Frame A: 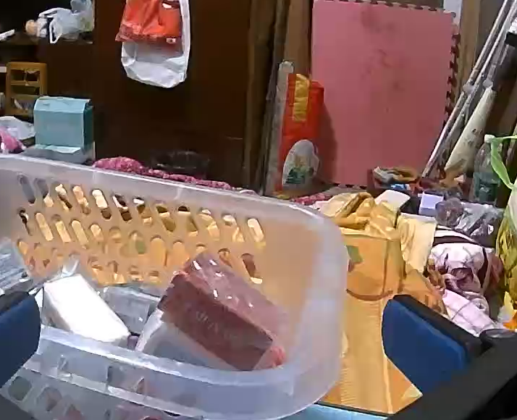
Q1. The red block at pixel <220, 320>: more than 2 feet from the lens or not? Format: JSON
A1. {"estimate": false}

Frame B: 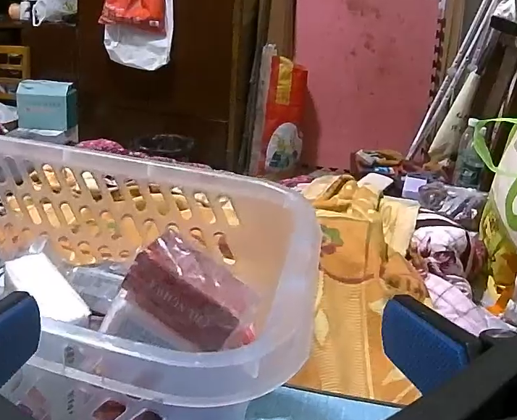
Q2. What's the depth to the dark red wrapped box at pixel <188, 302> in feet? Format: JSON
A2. {"estimate_ft": 0.8}

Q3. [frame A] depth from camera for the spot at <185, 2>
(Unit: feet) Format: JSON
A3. {"estimate_ft": 7.4}

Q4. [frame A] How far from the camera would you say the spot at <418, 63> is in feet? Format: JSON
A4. {"estimate_ft": 8.4}

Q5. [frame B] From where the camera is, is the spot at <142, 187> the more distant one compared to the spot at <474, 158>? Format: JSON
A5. {"estimate": false}

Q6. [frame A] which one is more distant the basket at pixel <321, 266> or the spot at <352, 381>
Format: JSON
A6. {"estimate": "spot at <352, 381>"}

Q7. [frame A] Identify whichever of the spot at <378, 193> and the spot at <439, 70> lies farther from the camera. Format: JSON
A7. {"estimate": "spot at <439, 70>"}

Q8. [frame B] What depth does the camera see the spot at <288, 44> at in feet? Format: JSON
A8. {"estimate_ft": 8.5}

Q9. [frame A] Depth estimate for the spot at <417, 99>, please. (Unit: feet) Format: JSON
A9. {"estimate_ft": 8.5}

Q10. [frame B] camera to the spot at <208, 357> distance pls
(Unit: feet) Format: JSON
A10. {"estimate_ft": 0.6}

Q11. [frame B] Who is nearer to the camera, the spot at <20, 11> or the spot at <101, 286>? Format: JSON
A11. {"estimate": "spot at <101, 286>"}

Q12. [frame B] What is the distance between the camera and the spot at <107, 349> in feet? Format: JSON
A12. {"estimate_ft": 0.6}

